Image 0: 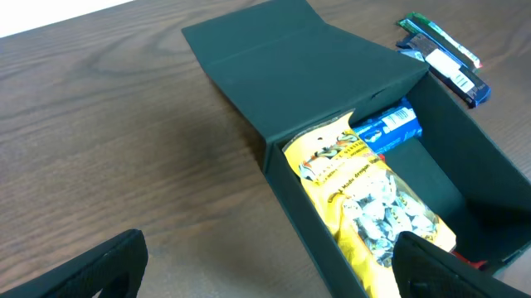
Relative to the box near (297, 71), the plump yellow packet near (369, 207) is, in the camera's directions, 5.3 centimeters to the right, 14.2 centimeters down and 8.6 centimeters back.
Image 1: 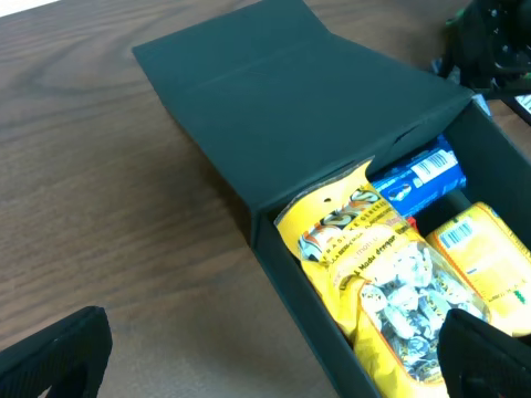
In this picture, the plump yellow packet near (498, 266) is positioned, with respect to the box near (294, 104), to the right.
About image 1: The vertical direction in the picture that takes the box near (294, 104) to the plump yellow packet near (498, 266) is down.
